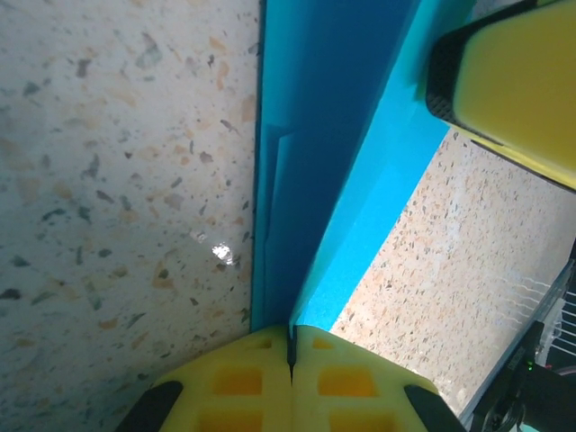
How far back from the lens is the paper seen at (307, 135)?
[A] 3 centimetres
[B] 5 centimetres
[C] 7 centimetres
[D] 12 centimetres
=> C
Of the spot at pixel (553, 291) and the spot at pixel (393, 38), which one is farther from the camera?
[A] the spot at pixel (393, 38)
[B] the spot at pixel (553, 291)
=> B
Depth reading at the spot at pixel (485, 295)?
[A] 24 centimetres
[B] 44 centimetres
[C] 81 centimetres
=> A
farther from camera: the spot at pixel (396, 212) than the spot at pixel (388, 411)?
[A] Yes
[B] No
=> A
From the camera, how far is the spot at pixel (538, 159)?
[A] 11 centimetres
[B] 1 centimetre
[C] 3 centimetres
[D] 6 centimetres
=> D
